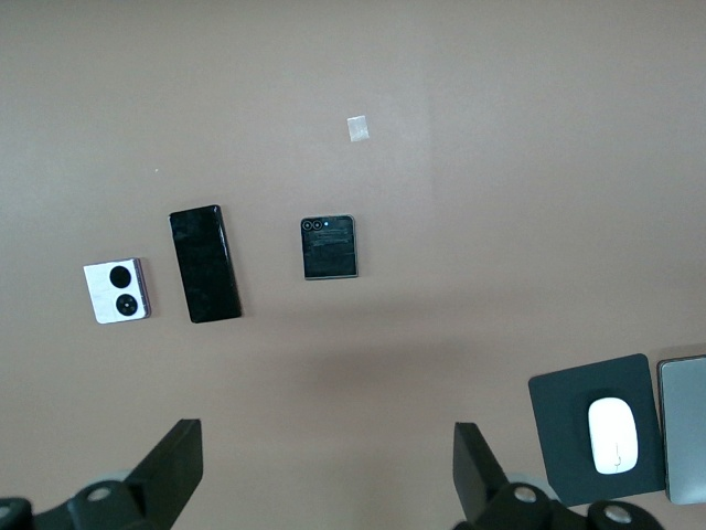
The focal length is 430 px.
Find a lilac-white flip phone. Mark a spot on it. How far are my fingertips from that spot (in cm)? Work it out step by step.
Where the fingertips would meet: at (329, 431), depth: about 16.4 cm
Lilac-white flip phone: at (115, 293), depth: about 59.3 cm
Forward = object depth - fingertip depth = 59.3 - 16.4 = 42.9 cm
Right of the fingertips: about -32.6 cm
Down from the fingertips: about -3.0 cm
Straight-line distance = sqrt(forward^2 + right^2 + down^2) = sqrt(42.9^2 + (-32.6)^2 + (-3.0)^2) = 54.0 cm
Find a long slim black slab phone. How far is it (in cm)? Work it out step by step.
Location: (203, 262)
Opposite edges: (193, 209), (217, 320)
Apparent size = sqrt((217 - 193)^2 + (320 - 209)^2) = 114 px
True size: about 15.6 cm
Depth = focal length * true size / apparent size = 430 * 15.6 / 114 = 58.8 cm
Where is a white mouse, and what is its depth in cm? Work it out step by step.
Location: (613, 435)
Opposite edges: (590, 438), (637, 432)
Apparent size = sqrt((637 - 590)^2 + (438 - 432)^2) = 47 px
True size: about 6.2 cm
Depth = focal length * true size / apparent size = 430 * 6.2 / 47 = 56.7 cm
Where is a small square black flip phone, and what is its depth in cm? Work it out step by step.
Location: (329, 248)
Opposite edges: (327, 217), (331, 278)
Apparent size = sqrt((331 - 327)^2 + (278 - 217)^2) = 61 px
True size: about 8.3 cm
Depth = focal length * true size / apparent size = 430 * 8.3 / 61 = 58.5 cm
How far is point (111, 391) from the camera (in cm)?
63.3
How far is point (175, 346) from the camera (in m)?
0.617
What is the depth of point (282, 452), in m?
0.630
